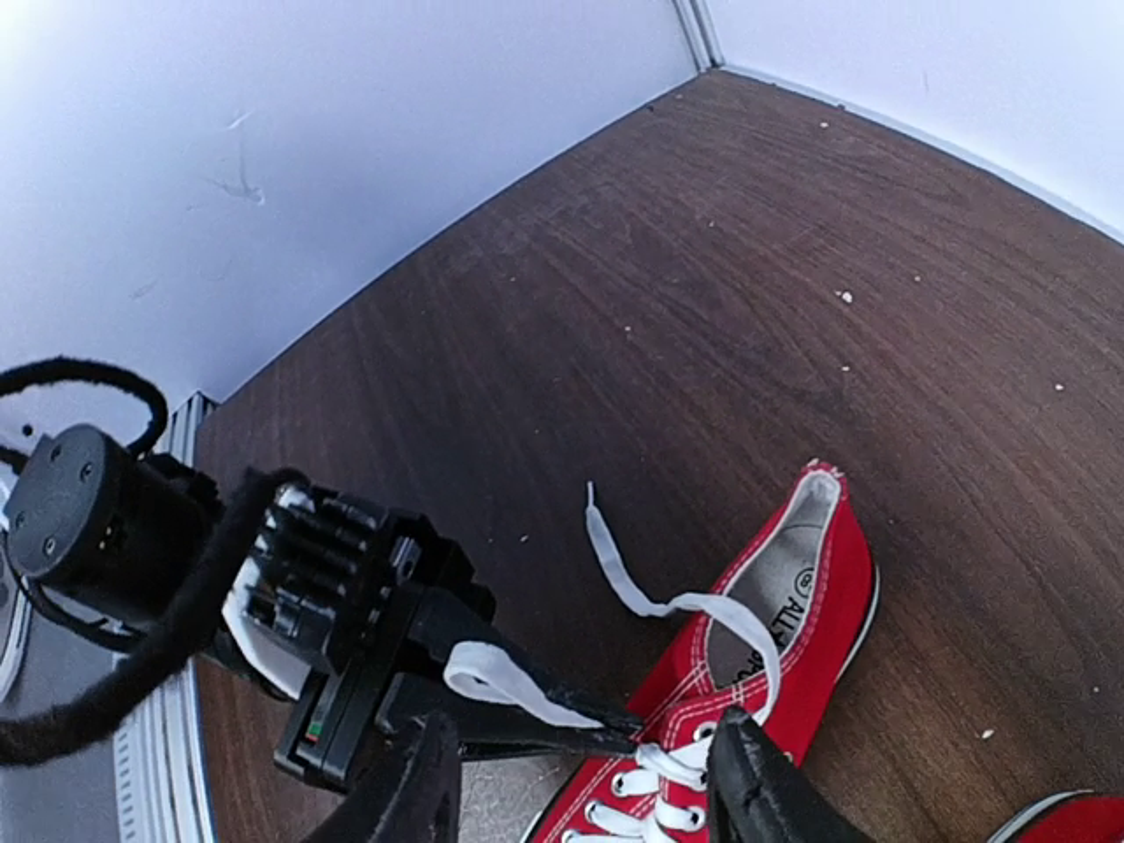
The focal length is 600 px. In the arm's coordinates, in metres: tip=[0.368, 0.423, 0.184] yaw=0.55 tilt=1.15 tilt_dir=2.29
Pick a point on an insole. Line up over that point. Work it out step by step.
Insole: at (775, 587)
Spot straight below the gripper: (697, 777)
Error right in the image ≈ 0.035 m
Error up in the image ≈ 0.064 m
Image right, in the arm's axes = (cos(yaw), sin(yaw)) = (cos(0.55), sin(0.55)) = (0.853, 0.523)
Image up, in the arm's axes = (-sin(yaw), cos(yaw)) = (-0.523, 0.853)
Move = error right × image right + error up × image up = 0.035 × (0.853, 0.523) + 0.064 × (-0.523, 0.853) = (-0.004, 0.073) m
Target = tip + move = (0.368, 0.423) + (-0.004, 0.073) = (0.364, 0.496) m
Length of the move = √((-0.004)² + 0.073²) = 0.073 m
Already lined up (within 0.02 m)? 0.073 ≥ 0.02, so no
